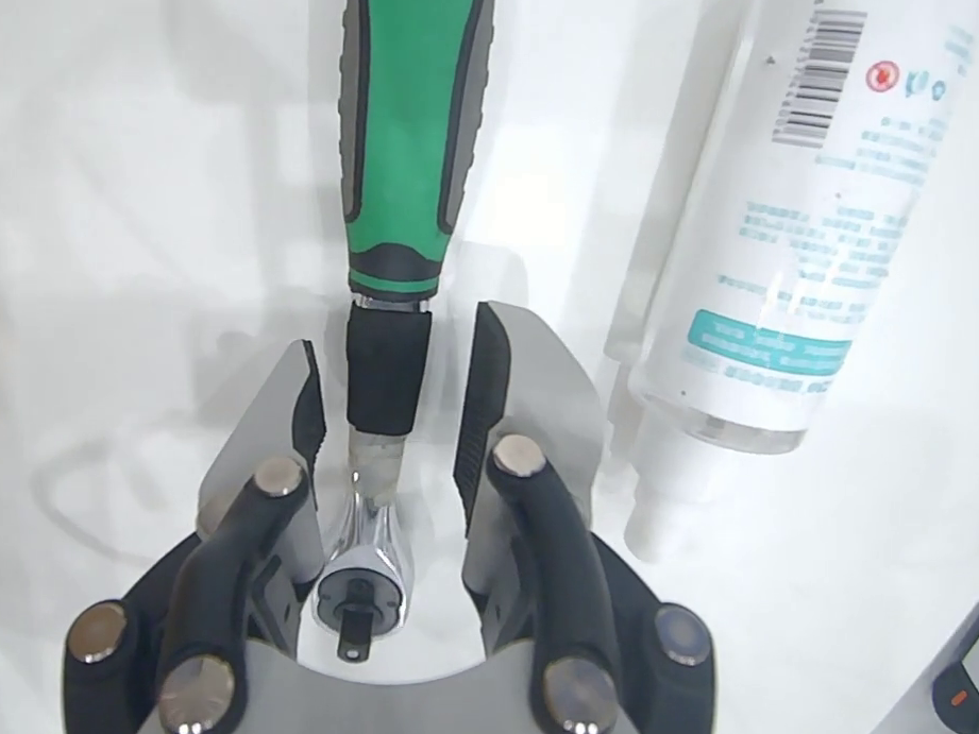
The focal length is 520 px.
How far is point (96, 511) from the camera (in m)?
0.169
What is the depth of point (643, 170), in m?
0.122
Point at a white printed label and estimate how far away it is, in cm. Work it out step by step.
Pixel: (832, 133)
Edges: (709, 153), (907, 221)
Size in pixels = sqrt((907 - 709)^2 + (221 - 153)^2) = 209 px
True size ≈ 3.8 cm
Distance from the camera = focal length * true size / size in pixels = 520 * 3.8 / 209 = 9.5 cm
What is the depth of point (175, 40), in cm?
11.5
